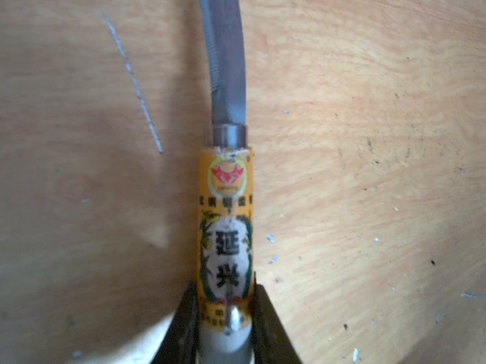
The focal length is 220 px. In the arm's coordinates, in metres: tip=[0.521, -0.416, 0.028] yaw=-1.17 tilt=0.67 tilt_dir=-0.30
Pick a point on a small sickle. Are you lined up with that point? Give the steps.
Small sickle: at (225, 230)
Where the gripper would land, going straight down: (221, 295)
Error right in the picture ≈ -0.008 m
Error up in the picture ≈ 0.030 m
Picture right, in the arm's axes = (cos(yaw), sin(yaw)) = (cos(-1.17), sin(-1.17)) = (0.390, -0.921)
Picture up, in the arm's axes = (-sin(yaw), cos(yaw)) = (0.921, 0.390)
Move = error right × picture right + error up × picture up = -0.008 × (0.390, -0.921) + 0.030 × (0.921, 0.390) = (0.025, 0.019) m
New position = tip + move = (0.521, -0.416) + (0.025, 0.019) = (0.546, -0.397) m
Distance to move = √(0.025² + 0.019²) = 0.031 m
Lined up (within 0.02 m)? 0.031 ≥ 0.02, so no
